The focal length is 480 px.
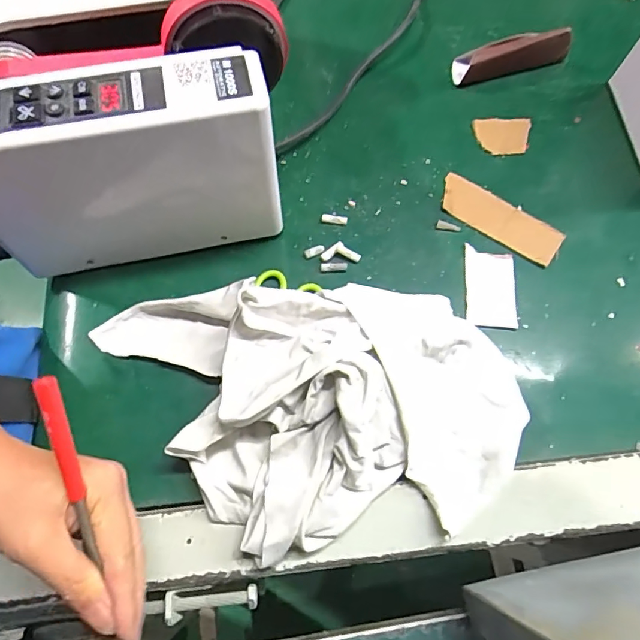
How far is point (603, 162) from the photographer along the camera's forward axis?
0.46 meters

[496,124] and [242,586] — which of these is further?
[496,124]

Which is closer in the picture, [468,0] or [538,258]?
[538,258]

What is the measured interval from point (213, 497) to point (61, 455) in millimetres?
125

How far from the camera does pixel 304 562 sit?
1.060 ft

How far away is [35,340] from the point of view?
400mm

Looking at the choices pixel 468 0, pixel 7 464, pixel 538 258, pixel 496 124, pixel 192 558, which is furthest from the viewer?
pixel 468 0

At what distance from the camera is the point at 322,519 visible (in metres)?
0.31

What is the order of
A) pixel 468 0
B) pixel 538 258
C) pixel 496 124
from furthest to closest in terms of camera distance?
1. pixel 468 0
2. pixel 496 124
3. pixel 538 258

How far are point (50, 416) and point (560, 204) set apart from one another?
17.03 inches

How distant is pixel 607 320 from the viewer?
39.6cm

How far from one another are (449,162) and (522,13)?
1.092ft

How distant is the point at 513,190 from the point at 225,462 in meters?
0.34

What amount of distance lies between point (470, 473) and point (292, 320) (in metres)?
0.17

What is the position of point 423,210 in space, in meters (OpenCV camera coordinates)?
(0.094, -0.100, 0.436)

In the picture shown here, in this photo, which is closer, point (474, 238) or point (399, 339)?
point (399, 339)

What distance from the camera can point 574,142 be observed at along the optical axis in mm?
464

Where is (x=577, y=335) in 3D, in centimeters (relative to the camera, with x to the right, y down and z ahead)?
(21.1, 1.3, 39.2)

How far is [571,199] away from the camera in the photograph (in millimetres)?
439

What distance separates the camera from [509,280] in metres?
0.41

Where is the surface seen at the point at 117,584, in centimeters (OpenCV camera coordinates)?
(-9.8, 12.8, 23.2)

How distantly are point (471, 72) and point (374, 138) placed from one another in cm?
12.5

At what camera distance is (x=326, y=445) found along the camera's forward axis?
324mm
